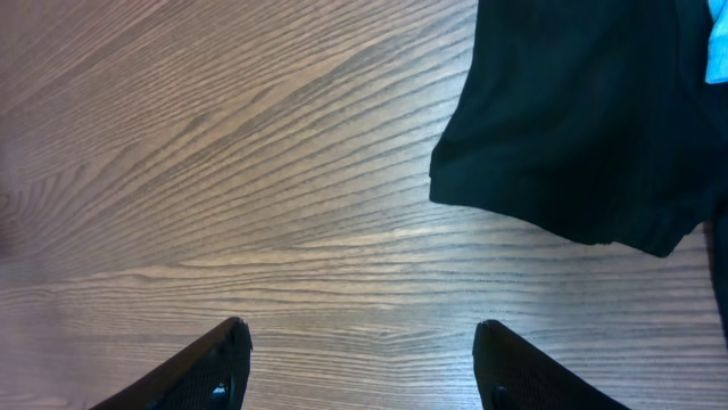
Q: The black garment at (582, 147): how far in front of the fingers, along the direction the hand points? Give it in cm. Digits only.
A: 11.3
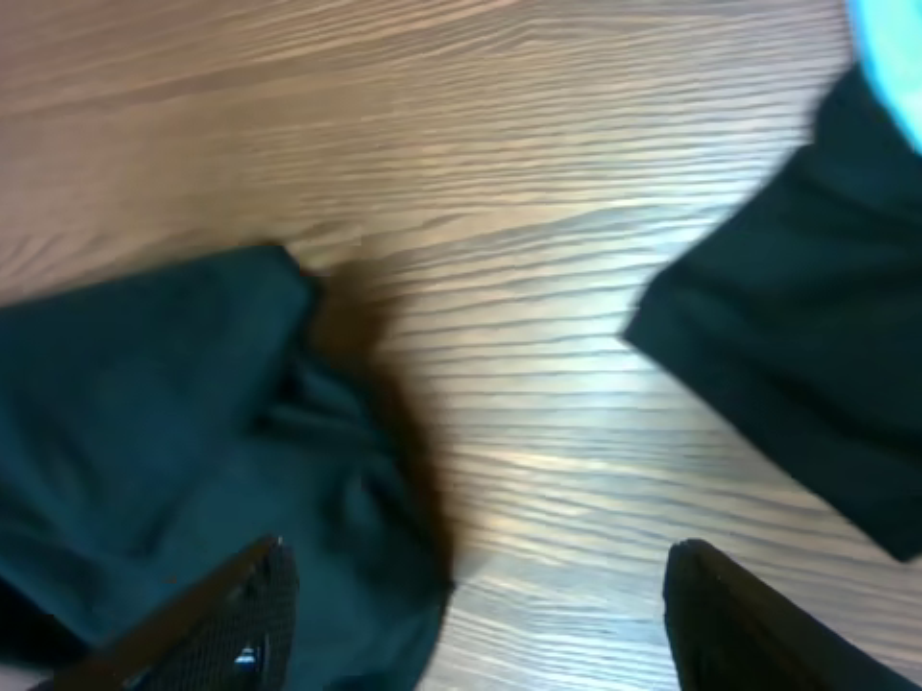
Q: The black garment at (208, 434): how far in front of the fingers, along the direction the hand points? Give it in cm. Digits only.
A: 15.2
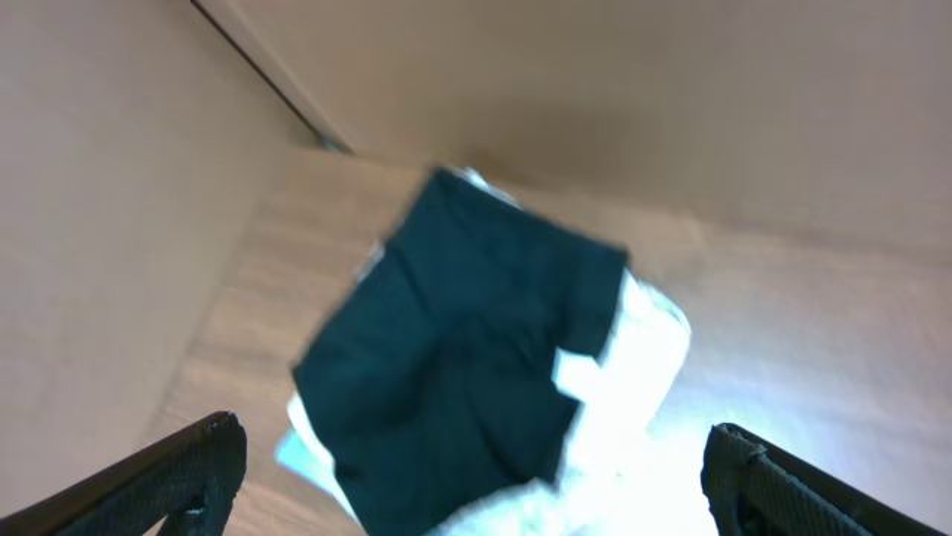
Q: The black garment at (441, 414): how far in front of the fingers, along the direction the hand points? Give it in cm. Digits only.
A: 20.2
